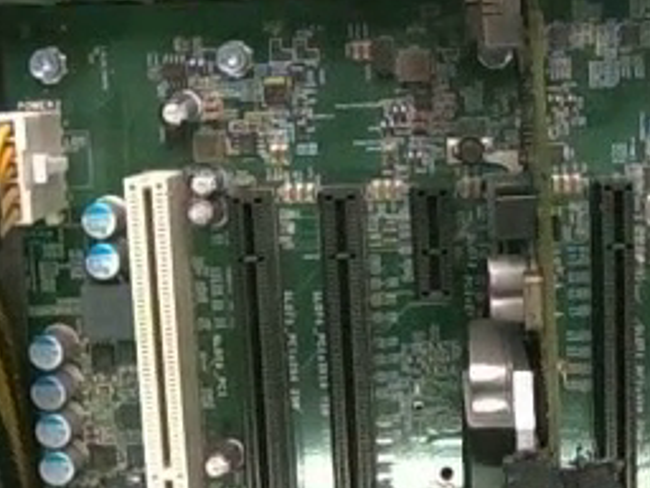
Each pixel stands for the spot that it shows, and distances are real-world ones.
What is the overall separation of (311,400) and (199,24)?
0.090 meters

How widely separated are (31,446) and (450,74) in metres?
0.129

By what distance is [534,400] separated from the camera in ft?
0.580

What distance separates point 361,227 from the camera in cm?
23.1

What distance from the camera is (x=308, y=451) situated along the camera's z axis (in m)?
0.243

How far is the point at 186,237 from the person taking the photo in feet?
0.768

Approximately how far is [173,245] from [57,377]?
0.140 feet

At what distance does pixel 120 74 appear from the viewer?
9.25 inches

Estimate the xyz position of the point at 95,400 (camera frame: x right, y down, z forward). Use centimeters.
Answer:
(-5.2, 3.6, 24.7)

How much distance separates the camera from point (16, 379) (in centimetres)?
24.1

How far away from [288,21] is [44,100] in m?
0.058

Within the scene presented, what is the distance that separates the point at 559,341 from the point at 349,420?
53 mm

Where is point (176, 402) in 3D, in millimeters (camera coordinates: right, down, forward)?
(-32, 35, 233)

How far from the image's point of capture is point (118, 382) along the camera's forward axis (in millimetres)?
246

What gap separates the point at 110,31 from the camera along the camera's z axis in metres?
0.234

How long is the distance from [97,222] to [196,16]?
5.1 centimetres

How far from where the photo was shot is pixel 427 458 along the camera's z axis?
0.239m

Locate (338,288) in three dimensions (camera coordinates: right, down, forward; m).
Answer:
(0.004, 0.010, 0.233)
